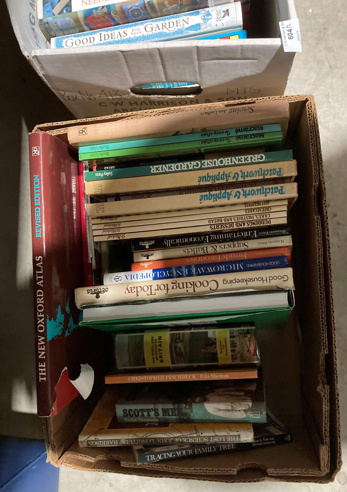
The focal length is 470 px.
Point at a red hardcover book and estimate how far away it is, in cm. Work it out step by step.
Position in the image: (58, 277)
Opposite edges: (50, 135), (64, 405)
Apparent size = sqrt((64 - 50)^2 + (405 - 135)^2) = 270 px
True size ≈ 38.1 cm
Depth = focal length * true size / apparent size = 470 * 38.1 / 270 = 66.3 cm
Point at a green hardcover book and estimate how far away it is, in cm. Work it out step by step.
Position in the image: (195, 311)
Opposite edges: (80, 323), (293, 305)
Apparent size = sqrt((293 - 80)^2 + (323 - 305)^2) = 214 px
True size ≈ 28.2 cm
Depth = focal length * true size / apparent size = 470 * 28.2 / 214 = 61.9 cm
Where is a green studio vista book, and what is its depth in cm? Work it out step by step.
Position in the image: (194, 145)
Opposite edges: (79, 156), (281, 136)
Apparent size = sqrt((281 - 79)^2 + (156 - 136)^2) = 203 px
True size ≈ 27.0 cm
Depth = focal length * true size / apparent size = 470 * 27.0 / 203 = 62.5 cm
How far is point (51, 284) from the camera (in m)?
0.645
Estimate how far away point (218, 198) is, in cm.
61.3
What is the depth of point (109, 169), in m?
0.636
